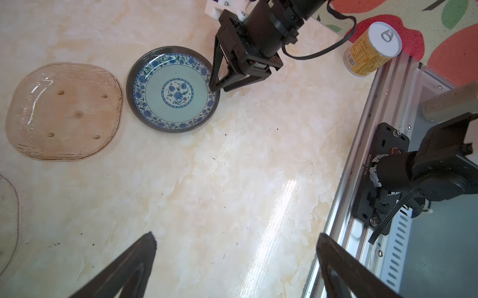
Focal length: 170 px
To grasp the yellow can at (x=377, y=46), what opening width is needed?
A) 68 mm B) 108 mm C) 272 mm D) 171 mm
A
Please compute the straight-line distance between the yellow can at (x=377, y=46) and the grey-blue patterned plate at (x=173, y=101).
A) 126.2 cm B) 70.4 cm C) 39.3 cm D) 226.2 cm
C
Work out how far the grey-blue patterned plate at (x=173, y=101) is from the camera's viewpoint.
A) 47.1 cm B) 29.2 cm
B
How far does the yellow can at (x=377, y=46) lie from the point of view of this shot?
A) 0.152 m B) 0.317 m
B
